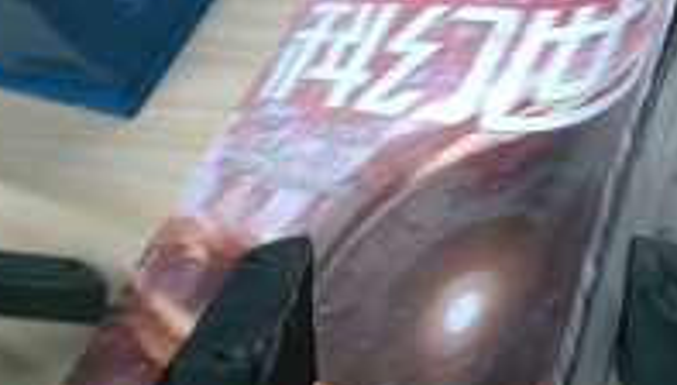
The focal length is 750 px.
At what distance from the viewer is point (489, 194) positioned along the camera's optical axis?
0.180 meters

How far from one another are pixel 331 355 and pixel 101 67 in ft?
0.550

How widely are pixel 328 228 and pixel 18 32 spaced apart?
172 millimetres

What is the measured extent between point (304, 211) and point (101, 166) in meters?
0.113

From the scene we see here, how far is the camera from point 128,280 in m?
0.240

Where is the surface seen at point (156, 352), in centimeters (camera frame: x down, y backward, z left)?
(4.6, -21.4, 5.1)

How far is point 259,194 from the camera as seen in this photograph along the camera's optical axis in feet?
0.753

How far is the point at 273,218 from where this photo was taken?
221 mm

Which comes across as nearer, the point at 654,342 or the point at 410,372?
the point at 654,342

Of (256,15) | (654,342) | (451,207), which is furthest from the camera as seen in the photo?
(256,15)

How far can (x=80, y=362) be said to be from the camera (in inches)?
9.00

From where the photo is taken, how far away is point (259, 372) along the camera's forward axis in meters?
0.072

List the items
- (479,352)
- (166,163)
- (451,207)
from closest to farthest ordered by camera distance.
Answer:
(479,352)
(451,207)
(166,163)

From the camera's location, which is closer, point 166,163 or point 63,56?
point 166,163

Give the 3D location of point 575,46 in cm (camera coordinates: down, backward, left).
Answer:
(-3.8, -19.1, -6.2)

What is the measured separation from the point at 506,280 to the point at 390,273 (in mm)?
33

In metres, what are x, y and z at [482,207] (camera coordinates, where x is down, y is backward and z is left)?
(0.004, -0.179, -0.035)

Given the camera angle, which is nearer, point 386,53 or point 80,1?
point 386,53

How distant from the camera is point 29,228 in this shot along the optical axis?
297mm

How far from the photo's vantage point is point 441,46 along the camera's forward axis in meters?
0.224

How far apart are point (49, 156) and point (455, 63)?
7.25 inches

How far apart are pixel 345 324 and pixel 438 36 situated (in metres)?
0.096

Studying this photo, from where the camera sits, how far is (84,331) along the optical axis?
0.806 ft
